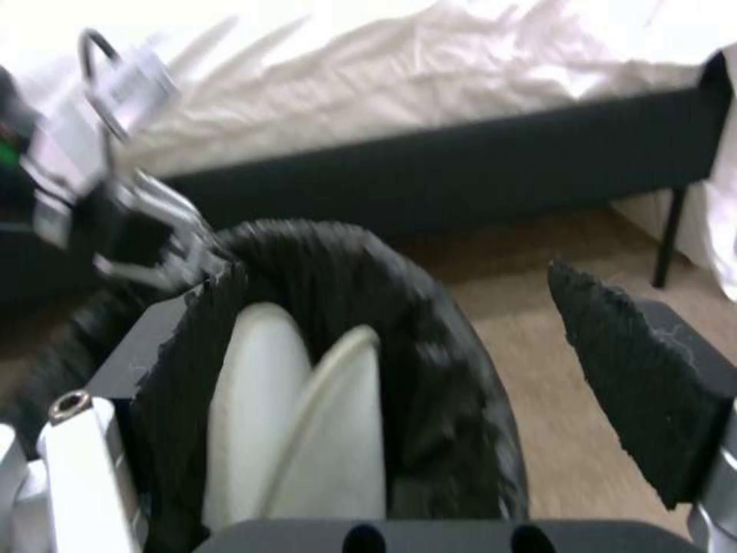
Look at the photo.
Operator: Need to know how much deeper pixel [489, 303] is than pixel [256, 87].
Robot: about 28.6 centimeters
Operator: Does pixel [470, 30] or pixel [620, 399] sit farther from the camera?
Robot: pixel [470, 30]
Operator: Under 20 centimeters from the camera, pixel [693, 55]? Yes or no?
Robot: no
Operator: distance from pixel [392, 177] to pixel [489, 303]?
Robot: about 34.9 centimeters
